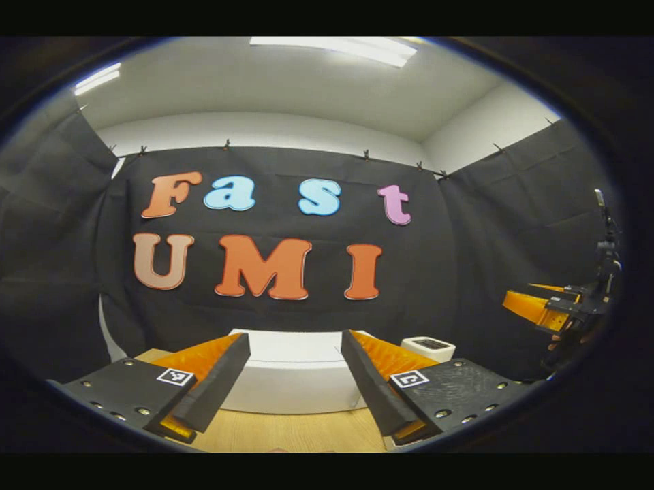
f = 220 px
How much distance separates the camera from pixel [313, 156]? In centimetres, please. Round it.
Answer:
109
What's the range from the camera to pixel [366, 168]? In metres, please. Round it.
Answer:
1.07
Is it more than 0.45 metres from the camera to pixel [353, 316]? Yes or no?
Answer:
Yes.
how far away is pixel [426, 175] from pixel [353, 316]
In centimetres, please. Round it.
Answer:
87
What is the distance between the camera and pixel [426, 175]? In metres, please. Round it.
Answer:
1.02
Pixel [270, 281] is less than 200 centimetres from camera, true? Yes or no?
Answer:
Yes.
